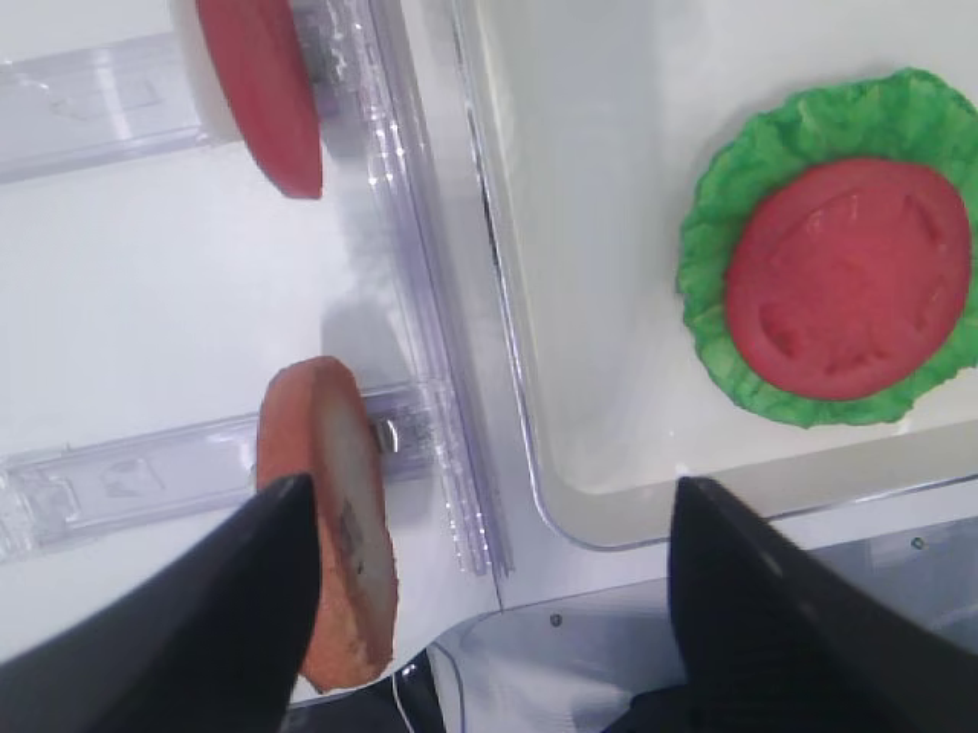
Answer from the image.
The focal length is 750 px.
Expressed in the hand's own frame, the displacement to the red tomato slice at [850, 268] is 11.5 centimeters to the right, 0.1 centimeters up and 12.9 centimeters forward.
